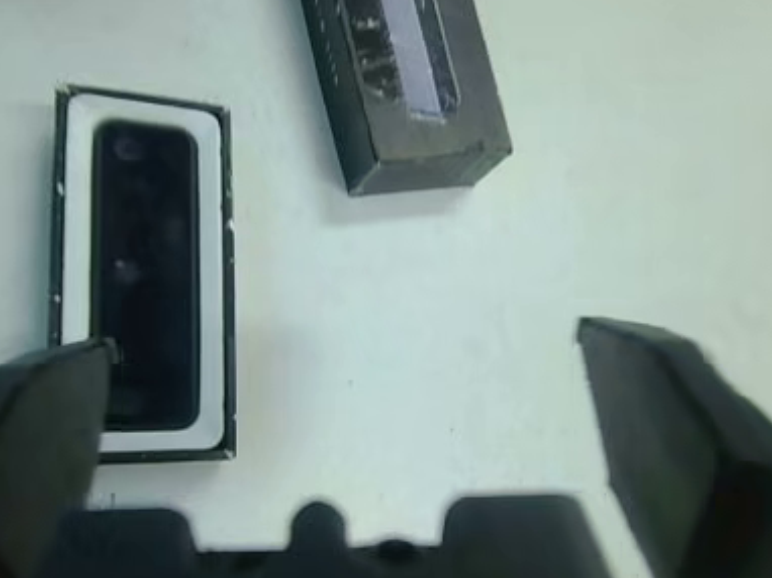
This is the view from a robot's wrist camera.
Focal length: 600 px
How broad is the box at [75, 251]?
roughly 4.7 cm
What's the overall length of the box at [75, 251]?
roughly 10.5 cm
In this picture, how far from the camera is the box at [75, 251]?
roughly 16.2 cm
